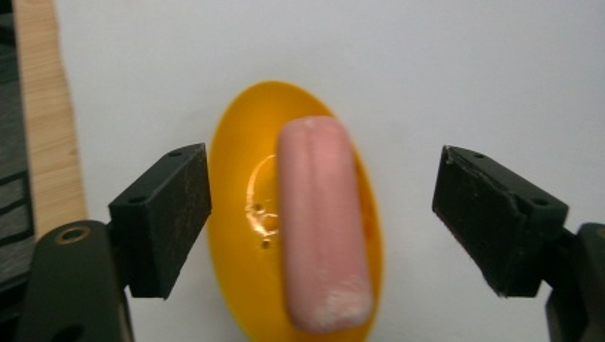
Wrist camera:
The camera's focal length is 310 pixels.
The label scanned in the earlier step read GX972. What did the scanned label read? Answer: The scanned label read GX972.
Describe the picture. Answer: A pink sausage-like object lies in a yellow dish on a white surface, between two black gripper fingers.
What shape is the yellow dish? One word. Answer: Oval
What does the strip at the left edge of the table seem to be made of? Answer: It seems to be made of wood.
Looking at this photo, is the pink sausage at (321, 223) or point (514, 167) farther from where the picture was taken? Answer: Point (514, 167).
